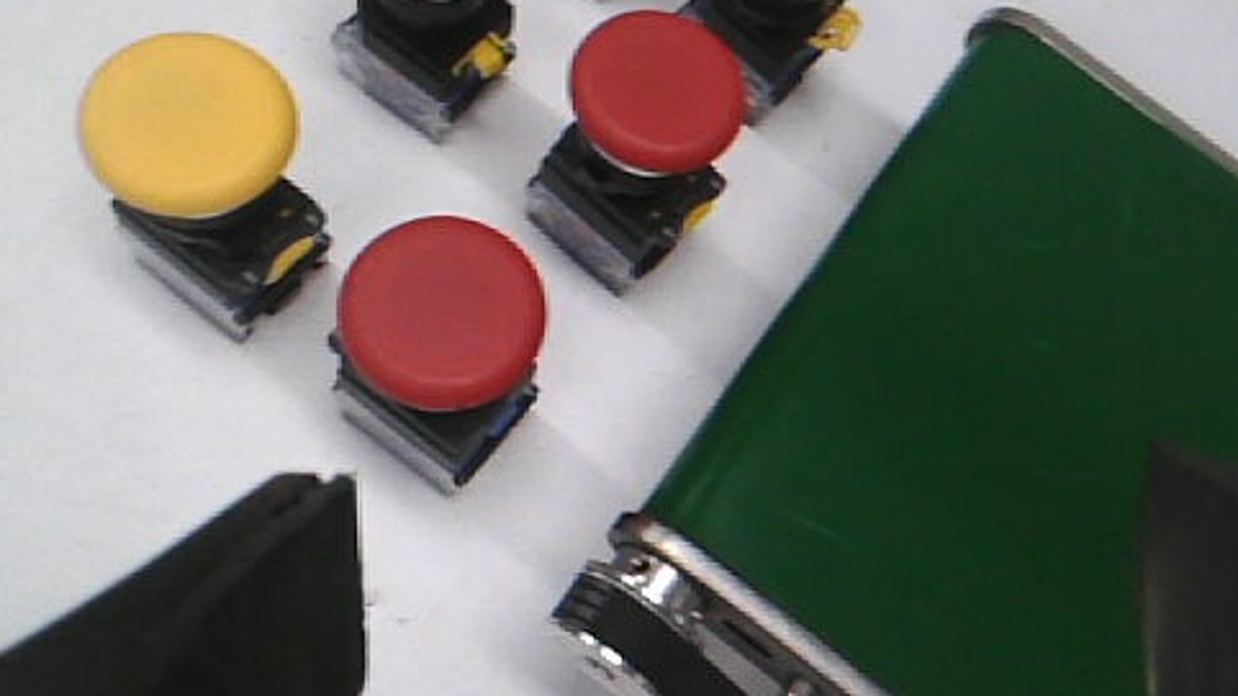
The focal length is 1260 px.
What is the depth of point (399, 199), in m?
0.320
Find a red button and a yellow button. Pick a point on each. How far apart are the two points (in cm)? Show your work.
Red button: pixel (443, 309), depth ≈ 23.5 cm
Yellow button: pixel (186, 116), depth ≈ 23.7 cm
Gap across the image ≈ 6.0 cm
Depth gap = 23.7 - 23.5 = 0.2 cm
Distance = √(gap across the image² + depth gap²) = √(6.0² + 0.2²) = 6.0 cm
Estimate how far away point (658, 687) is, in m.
0.224
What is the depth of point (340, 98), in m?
0.327
